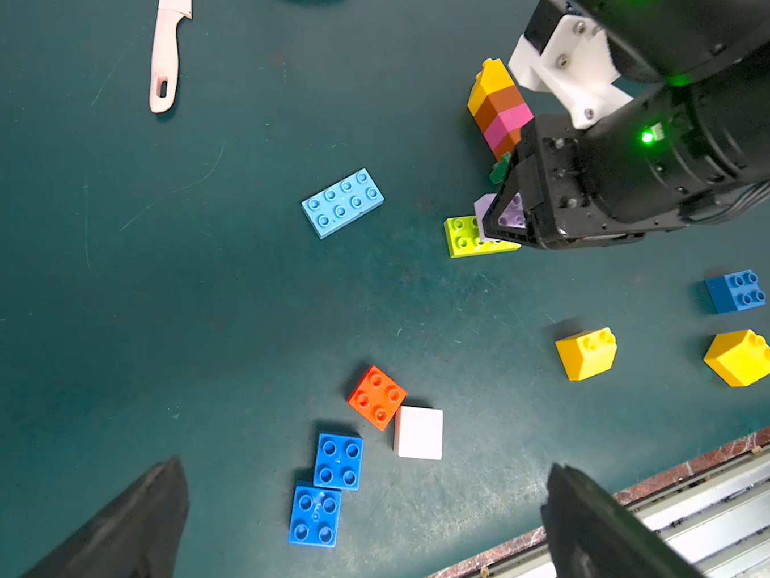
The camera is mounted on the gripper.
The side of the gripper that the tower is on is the right.
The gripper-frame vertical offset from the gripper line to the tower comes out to 0.06 m up.
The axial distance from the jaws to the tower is 0.30 m.
